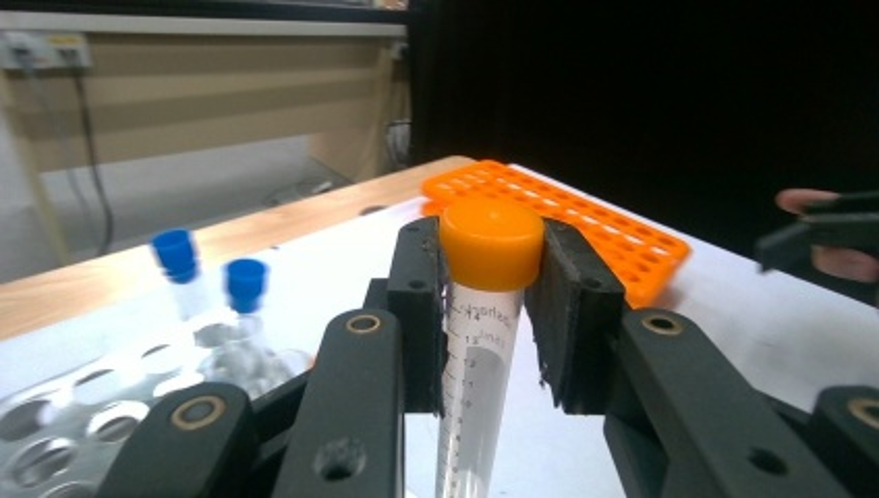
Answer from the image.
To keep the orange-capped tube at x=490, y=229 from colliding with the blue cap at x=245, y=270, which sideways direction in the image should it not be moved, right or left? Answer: Left.
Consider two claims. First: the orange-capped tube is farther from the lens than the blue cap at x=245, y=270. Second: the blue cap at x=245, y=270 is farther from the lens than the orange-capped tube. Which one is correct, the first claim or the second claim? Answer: The second claim.
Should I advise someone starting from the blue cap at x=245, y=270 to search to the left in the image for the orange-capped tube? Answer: No.
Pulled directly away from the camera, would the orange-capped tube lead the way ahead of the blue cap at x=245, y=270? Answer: No.
